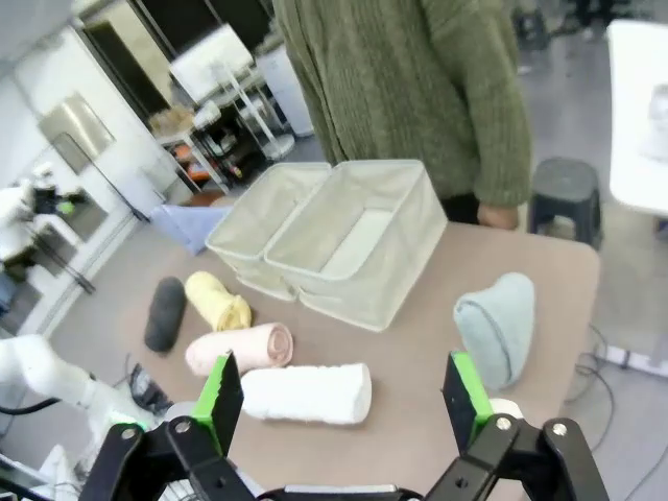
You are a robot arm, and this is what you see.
Question: does the camera sit more than 130 centimetres from the point at x=38, y=237
Write 1 for yes and 0 for no.
Answer: 1

Question: does the camera sit more than 5.4 centimetres from the point at x=559, y=483
Write 1 for yes and 0 for no.
Answer: 1

Question: does the camera sit more than 190 centimetres from the point at x=66, y=258
Write 1 for yes and 0 for no.
Answer: 1

